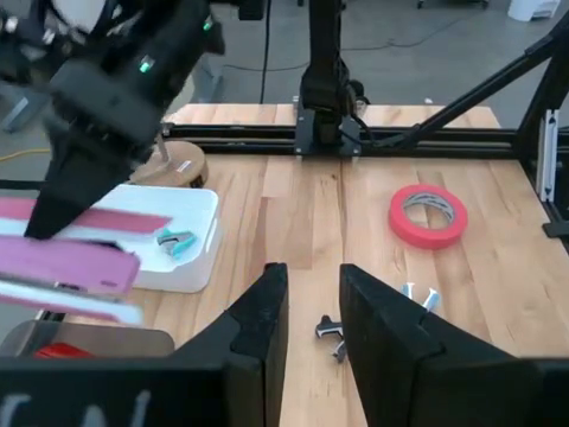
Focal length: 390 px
What is the distance between the camera and point (283, 403)?
a: 30 inches
b: 17 inches
b: 17 inches

What is the distance between the camera and point (549, 95)?
a: 13 inches
b: 25 inches
b: 25 inches

What is the distance between the camera and point (142, 95)?
a: 10 inches
b: 6 inches
a: 10 inches

What is the distance between the camera and point (312, 356)?
a: 19 inches
b: 10 inches
a: 19 inches

What is the distance between the camera and point (496, 326)?
a: 20 inches
b: 35 inches
a: 20 inches

What is the distance between the camera and point (155, 157)?
a: 55 inches
b: 7 inches
c: 28 inches
d: 14 inches
c: 28 inches

